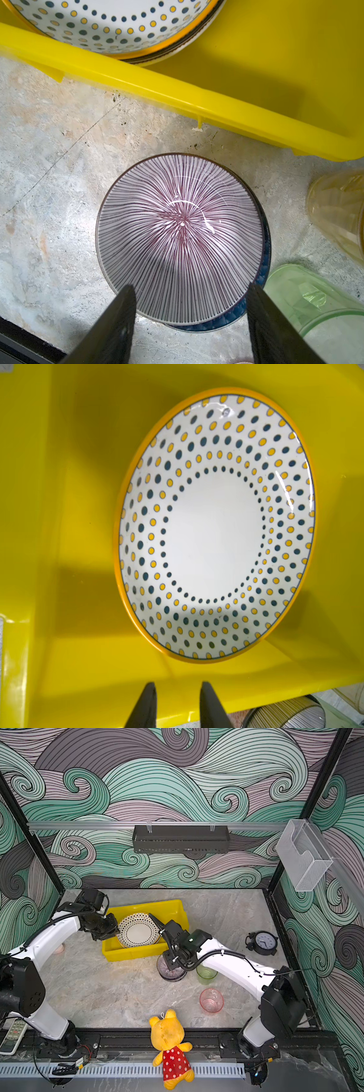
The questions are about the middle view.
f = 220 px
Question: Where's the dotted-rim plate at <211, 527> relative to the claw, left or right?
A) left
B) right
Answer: B)

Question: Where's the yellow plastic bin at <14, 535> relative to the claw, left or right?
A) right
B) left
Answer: B)

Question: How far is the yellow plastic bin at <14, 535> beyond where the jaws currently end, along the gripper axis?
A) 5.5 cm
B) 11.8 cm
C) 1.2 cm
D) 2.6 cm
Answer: D)

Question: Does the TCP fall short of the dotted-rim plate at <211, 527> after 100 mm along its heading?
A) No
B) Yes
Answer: B)

